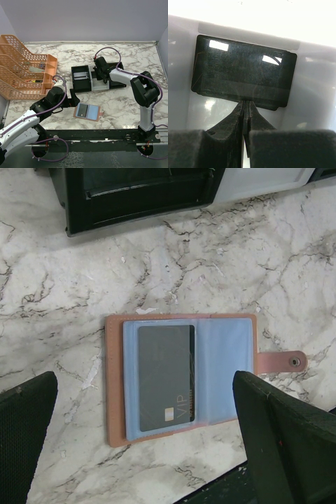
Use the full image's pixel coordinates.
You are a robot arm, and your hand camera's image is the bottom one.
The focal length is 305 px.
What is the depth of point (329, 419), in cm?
8.6
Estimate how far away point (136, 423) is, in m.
0.24
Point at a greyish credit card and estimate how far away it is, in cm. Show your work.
Location: (166, 377)
Endpoints: (166, 325), (166, 426)
Apparent size = 426 - 325 = 101 px
Physical size ≈ 8.5 cm
Depth = focal length × physical size / apparent size = 305 × 8.5 / 101 = 25.7 cm
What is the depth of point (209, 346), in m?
0.27
